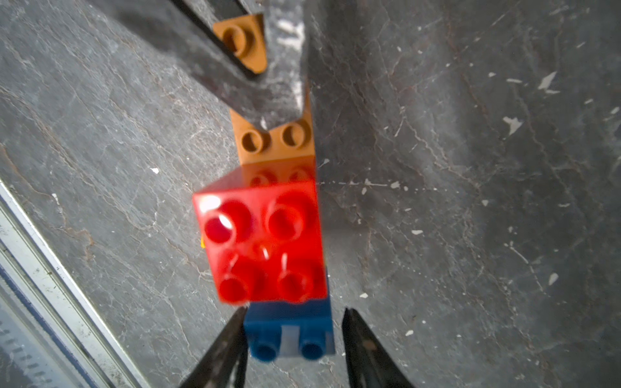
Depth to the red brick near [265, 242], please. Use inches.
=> about 2.2 in
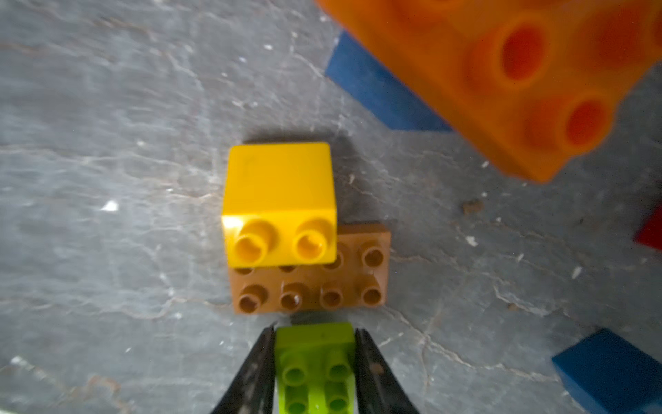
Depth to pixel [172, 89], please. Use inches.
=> about 3.1 in
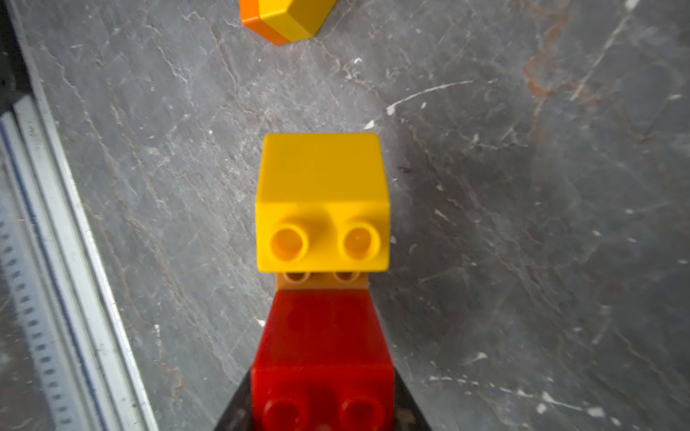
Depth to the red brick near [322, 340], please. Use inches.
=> about 3.1 in
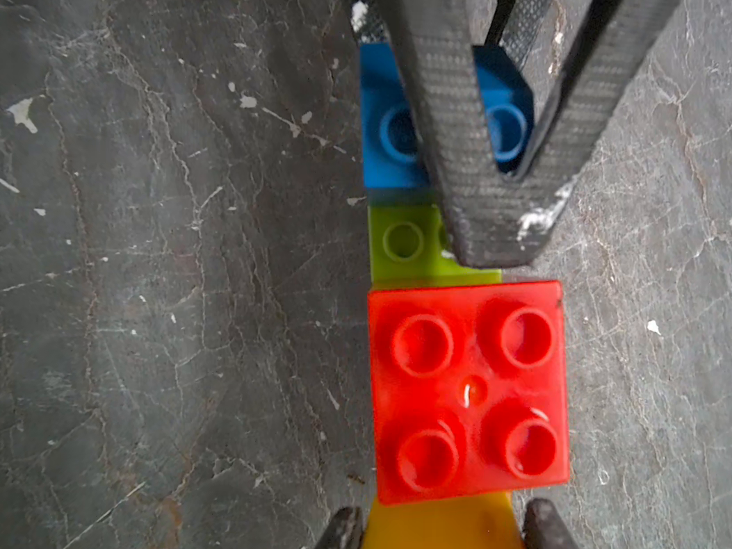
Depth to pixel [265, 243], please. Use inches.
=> about 6.7 in
